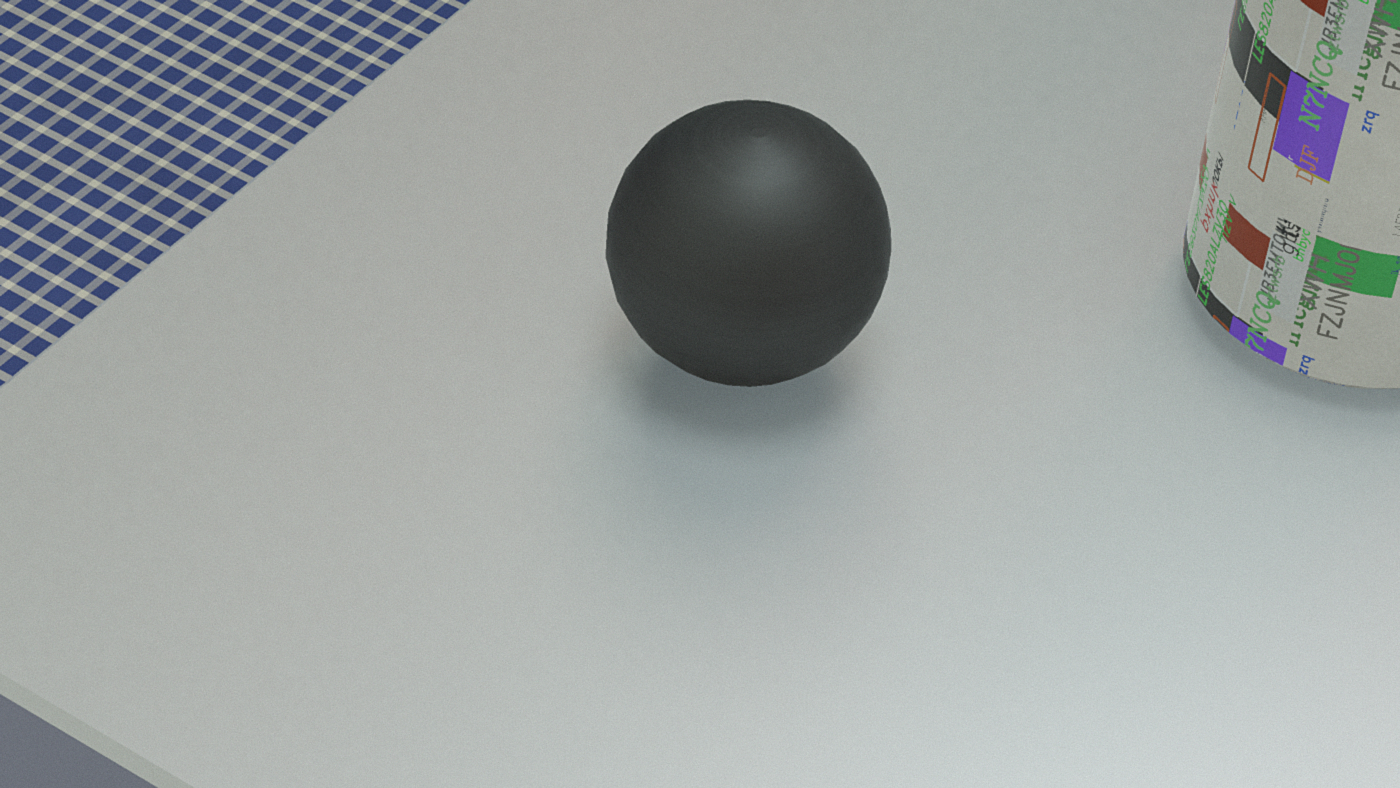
Query: Please tell me the depth of the ball at 748,243 as seen from the camera. (Unit: centimetres) Return JSON.
Result: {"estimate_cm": 51.9}
Query: Please tell me the depth of the point at 560,293 as seen from the camera. (Unit: centimetres) Return JSON.
Result: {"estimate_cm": 56.7}
Query: Please tell me the depth of the point at 1241,769 as seen from the camera. (Unit: centimetres) Return JSON.
Result: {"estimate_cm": 49.9}
Query: Please tell me the depth of the point at 730,276 as seen from the camera. (Unit: centimetres) Return JSON.
Result: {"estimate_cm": 52.0}
Query: Please tell me the depth of the point at 886,263 as seen from the camera. (Unit: centimetres) Return JSON.
Result: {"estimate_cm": 53.6}
Query: Please tell me the depth of the point at 1370,179 as seen from the camera. (Unit: centimetres) Return JSON.
Result: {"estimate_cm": 52.3}
